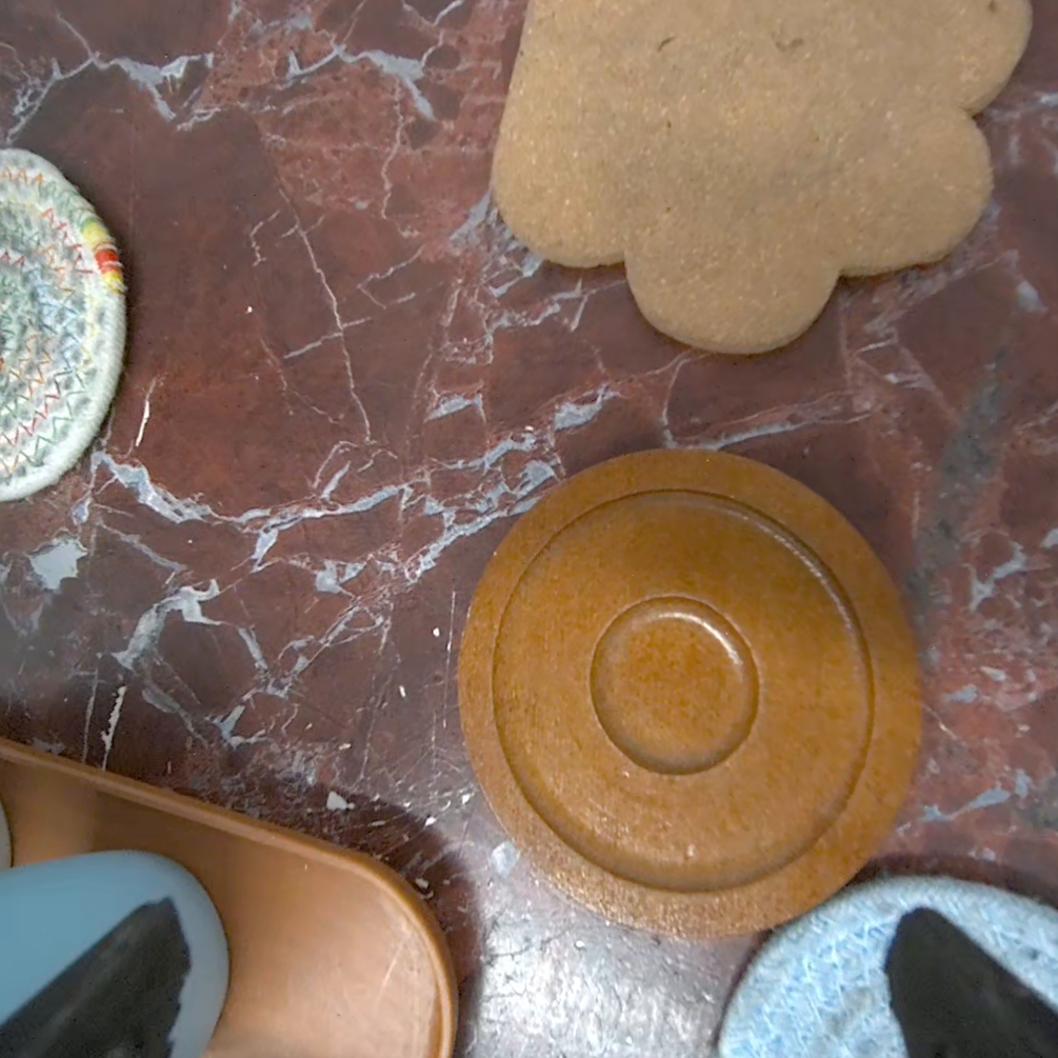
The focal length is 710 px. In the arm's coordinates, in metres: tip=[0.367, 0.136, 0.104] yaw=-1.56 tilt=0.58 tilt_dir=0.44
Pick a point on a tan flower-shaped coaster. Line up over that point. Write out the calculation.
Tan flower-shaped coaster: at (765, 56)
Spot straight below the gripper: (608, 768)
Offset right in the image ≈ 0.041 m
Offset up in the image ≈ 0.166 m
Image right, in the arm's axes = (cos(yaw), sin(yaw)) = (cos(-1.56), sin(-1.56)) = (0.011, -1.000)
Image up, in the arm's axes = (-sin(yaw), cos(yaw)) = (1.000, 0.011)
Move = offset right × image right + offset up × image up = 0.041 × (0.011, -1.000) + 0.166 × (1.000, 0.011) = (0.166, -0.039) m
Goal = tip + move = (0.367, 0.136) + (0.166, -0.039) = (0.533, 0.097) m
Length of the move = √(0.166² + (-0.039)²) = 0.171 m
Lined up to begin with (within 0.02 m)? 0.171 ≥ 0.02, so no
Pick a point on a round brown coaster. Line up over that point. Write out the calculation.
Round brown coaster: at (689, 647)
Spot straight below the gripper: (608, 768)
Offset right in the image ≈ 0.020 m
Offset up in the image ≈ 0.029 m
Image right, in the arm's axes = (cos(yaw), sin(yaw)) = (cos(-1.56), sin(-1.56)) = (0.011, -1.000)
Image up, in the arm's axes = (-sin(yaw), cos(yaw)) = (1.000, 0.011)
Move = offset right × image right + offset up × image up = 0.020 × (0.011, -1.000) + 0.029 × (1.000, 0.011) = (0.029, -0.020) m
Goal = tip + move = (0.367, 0.136) + (0.029, -0.020) = (0.396, 0.116) m
Length of the move = √(0.029² + (-0.020)²) = 0.035 m
Lined up to begin with (within 0.02 m)? 0.035 ≥ 0.02, so no
